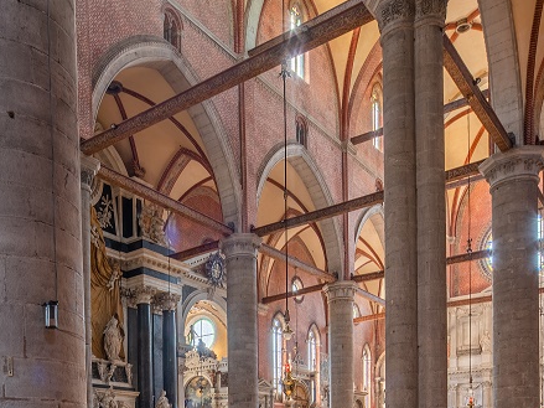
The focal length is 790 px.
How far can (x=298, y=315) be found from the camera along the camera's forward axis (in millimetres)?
39269

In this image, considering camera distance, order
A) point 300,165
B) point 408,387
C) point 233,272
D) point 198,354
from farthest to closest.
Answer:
1. point 198,354
2. point 300,165
3. point 233,272
4. point 408,387

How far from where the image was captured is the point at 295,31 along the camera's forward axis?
15071 millimetres

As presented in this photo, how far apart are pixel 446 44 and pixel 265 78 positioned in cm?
1163

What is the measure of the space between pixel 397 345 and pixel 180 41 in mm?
12439

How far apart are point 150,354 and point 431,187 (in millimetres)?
17599

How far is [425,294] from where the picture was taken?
11834 millimetres

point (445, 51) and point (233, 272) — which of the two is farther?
point (233, 272)

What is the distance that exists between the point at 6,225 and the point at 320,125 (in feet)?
76.9

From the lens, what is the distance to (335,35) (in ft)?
50.2

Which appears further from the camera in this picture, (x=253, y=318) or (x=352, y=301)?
(x=352, y=301)

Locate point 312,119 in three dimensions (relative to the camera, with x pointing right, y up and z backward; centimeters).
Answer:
(133, 283, -2756)

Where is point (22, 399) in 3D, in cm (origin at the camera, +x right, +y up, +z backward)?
(-160, -126, -488)

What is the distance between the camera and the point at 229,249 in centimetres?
2231

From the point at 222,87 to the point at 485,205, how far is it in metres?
25.6

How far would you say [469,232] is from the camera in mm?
39565

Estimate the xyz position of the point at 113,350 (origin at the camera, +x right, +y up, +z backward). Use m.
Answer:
(-5.40, -4.98, -26.36)

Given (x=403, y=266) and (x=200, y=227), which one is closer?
(x=403, y=266)

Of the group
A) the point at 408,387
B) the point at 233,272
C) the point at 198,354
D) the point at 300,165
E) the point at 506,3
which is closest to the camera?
the point at 408,387

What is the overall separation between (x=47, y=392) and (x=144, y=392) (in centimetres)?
2275

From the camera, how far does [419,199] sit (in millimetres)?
12241

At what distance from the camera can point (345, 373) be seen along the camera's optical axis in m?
25.9

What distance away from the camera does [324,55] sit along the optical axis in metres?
29.2
